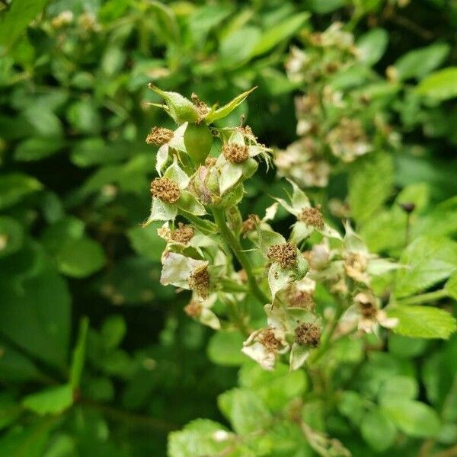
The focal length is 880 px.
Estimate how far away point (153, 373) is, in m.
0.321
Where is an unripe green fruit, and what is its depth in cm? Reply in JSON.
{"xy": [198, 142], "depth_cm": 17.0}
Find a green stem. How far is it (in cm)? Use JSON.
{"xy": [238, 254], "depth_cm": 18.3}
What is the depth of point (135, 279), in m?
0.321
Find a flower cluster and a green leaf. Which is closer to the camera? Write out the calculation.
Flower cluster: pixel (252, 242), depth: about 20.3 cm
Green leaf: pixel (370, 185), depth: about 25.9 cm
Depths: 20.3 < 25.9
Closer: flower cluster
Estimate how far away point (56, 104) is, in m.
0.298
